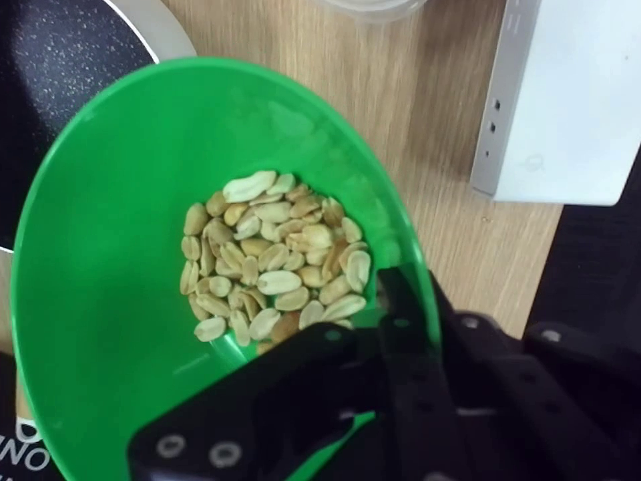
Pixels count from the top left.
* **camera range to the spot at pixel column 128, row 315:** 22.9 cm
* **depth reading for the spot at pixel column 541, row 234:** 38.7 cm
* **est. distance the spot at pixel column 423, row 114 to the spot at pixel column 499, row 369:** 26.8 cm
